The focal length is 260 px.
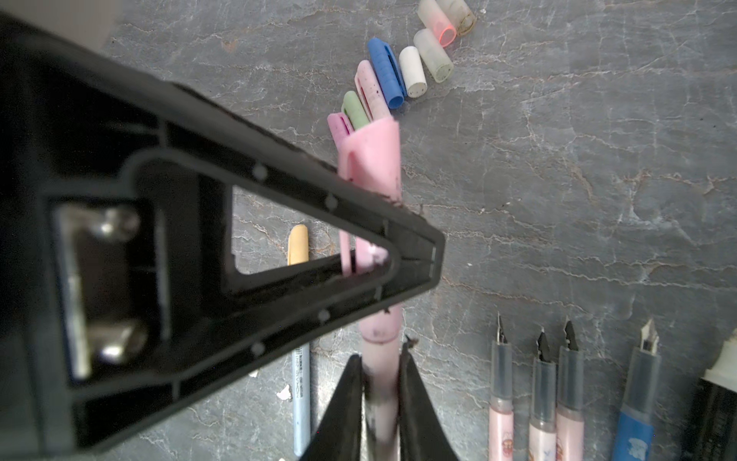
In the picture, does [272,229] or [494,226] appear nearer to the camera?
[494,226]

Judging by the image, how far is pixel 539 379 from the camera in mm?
140

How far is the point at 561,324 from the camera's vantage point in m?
0.148

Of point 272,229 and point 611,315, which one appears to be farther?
point 272,229

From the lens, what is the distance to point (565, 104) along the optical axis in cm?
17.1

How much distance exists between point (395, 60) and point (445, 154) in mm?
78

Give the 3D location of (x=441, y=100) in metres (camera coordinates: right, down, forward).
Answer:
(0.050, -0.087, 0.196)

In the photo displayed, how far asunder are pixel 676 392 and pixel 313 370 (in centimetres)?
20.0

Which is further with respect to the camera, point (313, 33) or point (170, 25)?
point (170, 25)

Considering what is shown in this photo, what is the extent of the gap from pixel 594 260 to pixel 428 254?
139 millimetres

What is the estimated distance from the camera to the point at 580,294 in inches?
5.82

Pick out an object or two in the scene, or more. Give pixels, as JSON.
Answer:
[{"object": "pink pen", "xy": [380, 419]}]

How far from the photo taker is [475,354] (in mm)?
156

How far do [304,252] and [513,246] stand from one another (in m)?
0.142

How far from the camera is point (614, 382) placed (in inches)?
5.36

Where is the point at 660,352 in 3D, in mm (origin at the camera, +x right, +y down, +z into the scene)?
(148, 62, 134)

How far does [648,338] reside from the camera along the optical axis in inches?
5.21

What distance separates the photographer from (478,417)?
15.0 centimetres
